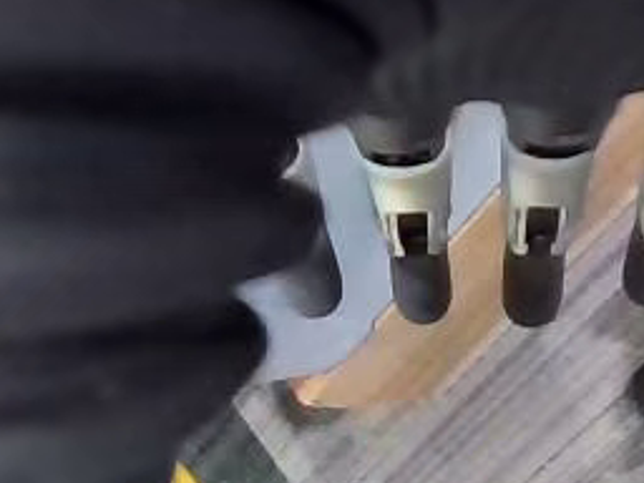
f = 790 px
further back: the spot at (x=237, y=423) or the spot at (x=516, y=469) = spot at (x=237, y=423)
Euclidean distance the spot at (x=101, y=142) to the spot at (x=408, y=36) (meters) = 0.032
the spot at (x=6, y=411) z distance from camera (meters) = 0.053
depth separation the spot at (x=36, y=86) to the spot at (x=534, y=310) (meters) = 0.136
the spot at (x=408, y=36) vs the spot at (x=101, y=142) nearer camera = spot at (x=101, y=142)
